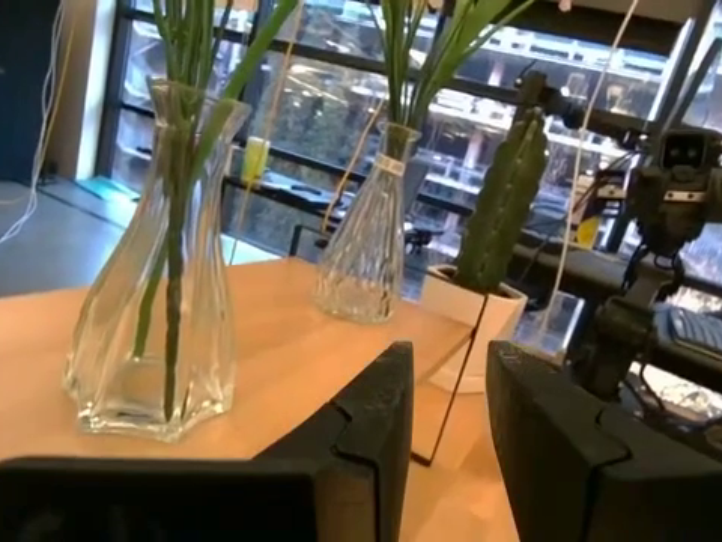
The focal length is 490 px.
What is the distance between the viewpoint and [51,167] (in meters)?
3.678

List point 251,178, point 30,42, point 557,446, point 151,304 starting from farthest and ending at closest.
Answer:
point 30,42 → point 251,178 → point 151,304 → point 557,446

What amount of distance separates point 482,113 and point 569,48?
0.651 metres

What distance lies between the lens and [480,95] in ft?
10.659

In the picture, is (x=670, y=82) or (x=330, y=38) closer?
(x=670, y=82)

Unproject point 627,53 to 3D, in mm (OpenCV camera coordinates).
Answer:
(1621, -1319, 2846)

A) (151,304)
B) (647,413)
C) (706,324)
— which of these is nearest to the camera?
(151,304)

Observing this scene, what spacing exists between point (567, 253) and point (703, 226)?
0.619m

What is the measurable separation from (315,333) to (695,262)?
11.145ft

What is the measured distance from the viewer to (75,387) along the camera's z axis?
205 millimetres

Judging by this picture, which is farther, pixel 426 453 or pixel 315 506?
pixel 426 453

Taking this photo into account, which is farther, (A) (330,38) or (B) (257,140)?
(A) (330,38)

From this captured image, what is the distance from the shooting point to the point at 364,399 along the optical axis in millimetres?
76

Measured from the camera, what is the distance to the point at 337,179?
3382 millimetres

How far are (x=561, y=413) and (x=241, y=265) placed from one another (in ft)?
1.231

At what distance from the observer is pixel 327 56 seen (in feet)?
11.253

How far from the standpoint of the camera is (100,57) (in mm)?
3585

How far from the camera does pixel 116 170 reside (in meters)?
3.763

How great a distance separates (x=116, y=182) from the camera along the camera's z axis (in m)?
3.773

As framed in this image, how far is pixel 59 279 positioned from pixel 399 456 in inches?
105.71

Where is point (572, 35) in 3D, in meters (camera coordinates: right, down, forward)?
(1.324, -1.473, 2.962)

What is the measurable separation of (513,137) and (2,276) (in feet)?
7.924

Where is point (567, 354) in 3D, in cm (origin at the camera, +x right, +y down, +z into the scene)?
(34.9, 14.1, 79.8)
